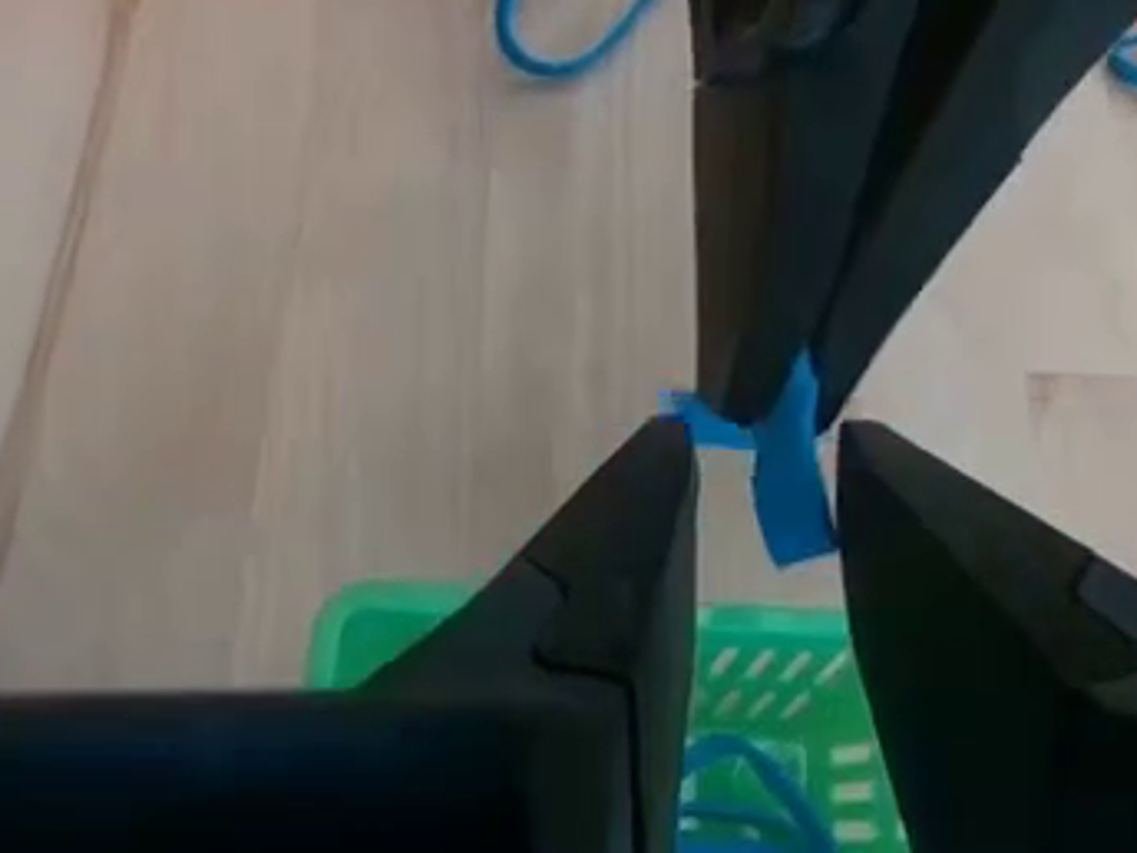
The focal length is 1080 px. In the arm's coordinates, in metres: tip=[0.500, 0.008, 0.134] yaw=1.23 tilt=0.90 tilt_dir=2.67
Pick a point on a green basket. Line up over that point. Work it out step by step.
Green basket: pixel (778, 689)
Spot straight below the gripper: (769, 461)
Error right in the image ≈ 0.029 m
Error up in the image ≈ -0.004 m
Image right, in the arm's axes = (cos(yaw), sin(yaw)) = (cos(1.23), sin(1.23)) = (0.334, 0.942)
Image up, in the arm's axes = (-sin(yaw), cos(yaw)) = (-0.942, 0.334)
Move = error right * image right + error up * image up = 0.029 * (0.334, 0.942) + (-0.004) * (-0.942, 0.334) = (0.013, 0.026) m
Target = tip + move = (0.500, 0.008) + (0.013, 0.026) = (0.513, 0.034) m
Length of the move = sqrt(0.013^2 + 0.026^2) = 0.029 m
Lined up before moving (within 0.02 m)? 0.029 >= 0.02, so no
